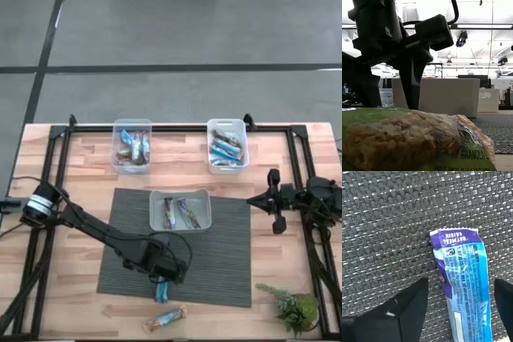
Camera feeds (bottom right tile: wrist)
What's the distance from my viewpoint to the blue bar at [466, 280]? Give it in inches.
3.6 inches
Give me the range from the camera to the spot at [407, 261]. Give it in inches.
4.0 inches
Quick one: depth of the spot at [490, 202]? Give it in inches.
3.7 inches
How far off is the spot at [420, 184] from whoever took this picture? Give it in inches.
3.4 inches
Distance of the spot at [387, 212] from the lens? Give it in inches.
3.6 inches
The spot at [420, 184] is how far from the blue bar at [466, 280]? Give it in inches.
2.4 inches
The spot at [475, 269] — depth? Give it in inches.
3.5 inches
